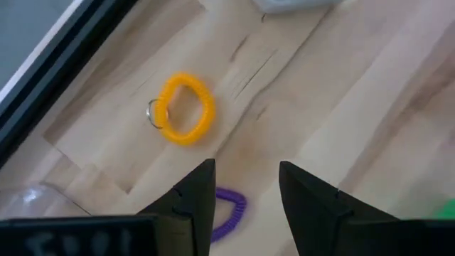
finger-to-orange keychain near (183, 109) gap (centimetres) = 10.1
